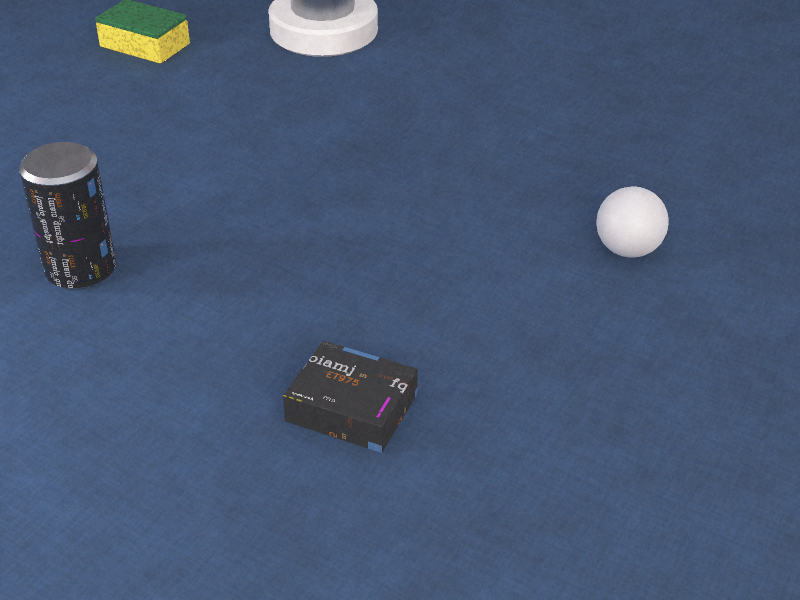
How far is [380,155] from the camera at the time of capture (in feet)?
4.049

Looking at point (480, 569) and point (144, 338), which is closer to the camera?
point (480, 569)

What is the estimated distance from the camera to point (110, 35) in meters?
1.395

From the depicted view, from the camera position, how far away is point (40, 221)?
1008 mm

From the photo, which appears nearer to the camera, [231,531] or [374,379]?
[231,531]

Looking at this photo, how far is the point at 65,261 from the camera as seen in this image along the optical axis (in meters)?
1.031

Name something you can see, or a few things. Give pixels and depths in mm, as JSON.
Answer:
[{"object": "sponge", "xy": [143, 30], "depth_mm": 1367}, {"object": "ball", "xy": [632, 222], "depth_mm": 1055}]

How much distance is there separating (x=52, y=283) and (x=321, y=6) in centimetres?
52.3

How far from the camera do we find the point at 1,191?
1.177 metres

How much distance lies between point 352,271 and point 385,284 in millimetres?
36

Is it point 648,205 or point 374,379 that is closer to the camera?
point 374,379

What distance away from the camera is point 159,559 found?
82.5cm

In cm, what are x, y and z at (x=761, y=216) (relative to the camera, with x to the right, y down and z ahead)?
(36.2, -8.3, 115.4)

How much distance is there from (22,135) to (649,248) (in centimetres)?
68.3

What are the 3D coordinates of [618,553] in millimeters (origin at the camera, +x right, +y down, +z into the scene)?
(158, 183, 832)

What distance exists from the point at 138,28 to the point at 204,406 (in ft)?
2.005

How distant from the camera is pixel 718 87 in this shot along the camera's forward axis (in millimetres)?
1353

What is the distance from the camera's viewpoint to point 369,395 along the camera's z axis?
91.1 centimetres
